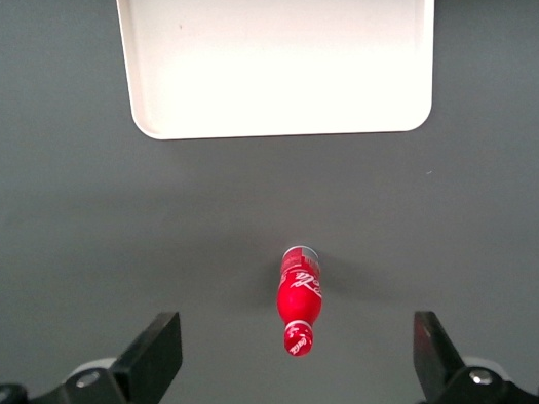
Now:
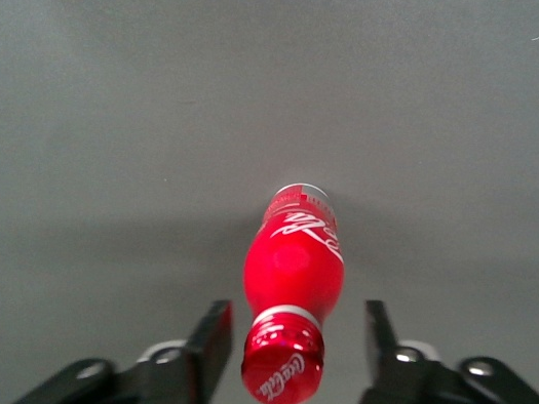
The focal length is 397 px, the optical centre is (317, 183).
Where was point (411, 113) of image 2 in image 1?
[363, 211]
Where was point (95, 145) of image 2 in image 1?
[191, 225]
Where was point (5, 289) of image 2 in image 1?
[135, 300]
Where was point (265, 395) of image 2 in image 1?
[293, 353]
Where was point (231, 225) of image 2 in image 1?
[264, 268]
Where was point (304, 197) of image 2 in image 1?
[305, 260]
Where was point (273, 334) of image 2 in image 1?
[295, 331]
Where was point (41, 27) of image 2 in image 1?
[165, 164]
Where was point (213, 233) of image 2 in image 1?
[253, 272]
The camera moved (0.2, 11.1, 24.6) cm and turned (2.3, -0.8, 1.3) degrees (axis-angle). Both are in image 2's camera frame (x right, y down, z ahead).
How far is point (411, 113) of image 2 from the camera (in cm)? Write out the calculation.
Match in image 1: (363, 211)
Lens distortion: small
Without the rotation = (363, 211) rotated by (-2.3, 0.8, -1.3) degrees = (370, 226)
Parallax in y = 226 - 113 = 113 px
Pixels from centre = 226 - 183 = 43 px
Depth = (focal length * move down - pixels from centre * move ahead) / parallax = (397 * 11.1 - 43 * 24.6) / 113 = (4406.7 - 1057.8) / 113 = 3348.9 / 113 = 29.6 cm
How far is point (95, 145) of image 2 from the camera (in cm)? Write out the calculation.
Match in image 1: (191, 225)
Lens distortion: small
Without the rotation = (191, 225) rotated by (-2.3, 0.8, -1.3) degrees = (198, 244)
Parallax in x = 198 - 95 = 103 px
Pixels from centre = 198 - 317 = -119 px
Depth = (focal length * move right - pixels from centre * move ahead) / parallax = (397 * 0.2 - (-119) * 24.6) / 103 = (79.4 - (-2927.4)) / 103 = 3006.8 / 103 = 29.2 cm
